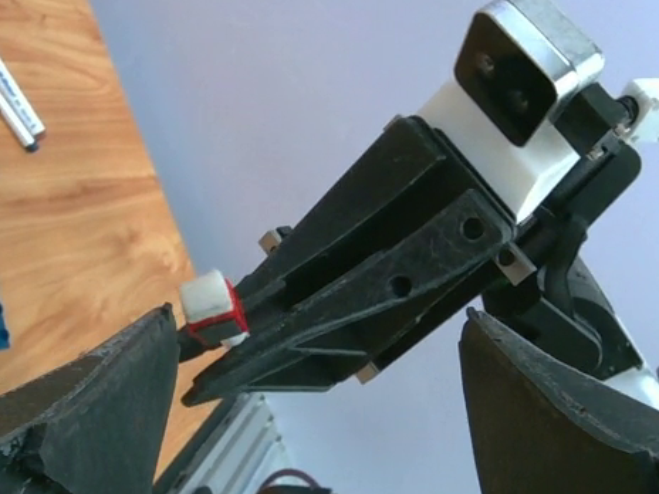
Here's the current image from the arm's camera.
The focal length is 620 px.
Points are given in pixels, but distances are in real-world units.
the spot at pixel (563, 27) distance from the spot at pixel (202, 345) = 15.4 cm.
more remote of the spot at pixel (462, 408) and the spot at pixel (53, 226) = The spot at pixel (462, 408).
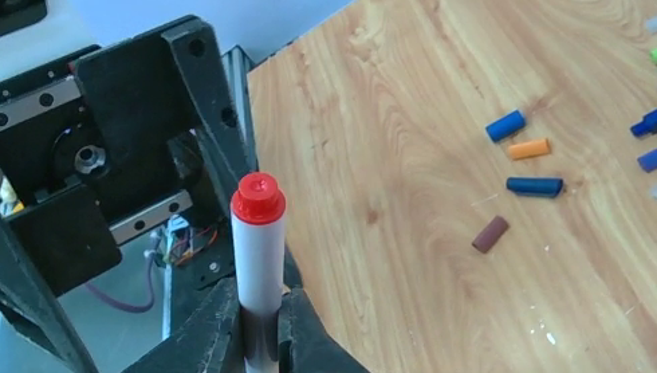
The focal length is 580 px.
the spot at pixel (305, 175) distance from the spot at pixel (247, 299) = 51.1 cm.
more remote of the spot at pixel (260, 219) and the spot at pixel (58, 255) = The spot at pixel (58, 255).
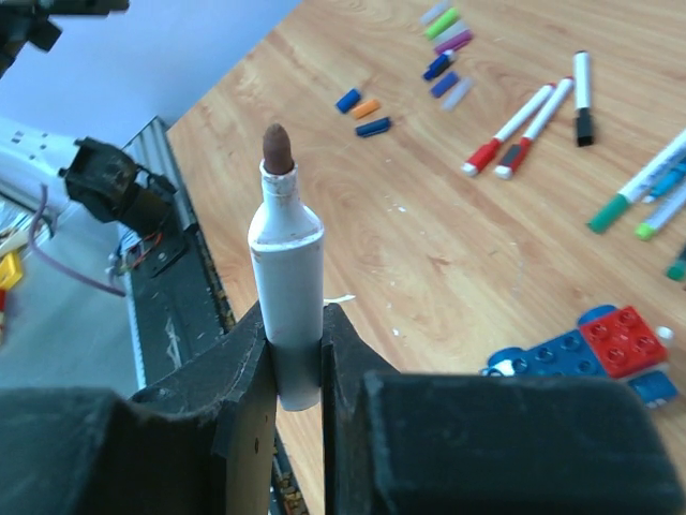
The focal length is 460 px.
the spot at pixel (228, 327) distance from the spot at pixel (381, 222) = 20.5 cm.
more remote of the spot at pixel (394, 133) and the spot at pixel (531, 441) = The spot at pixel (394, 133).
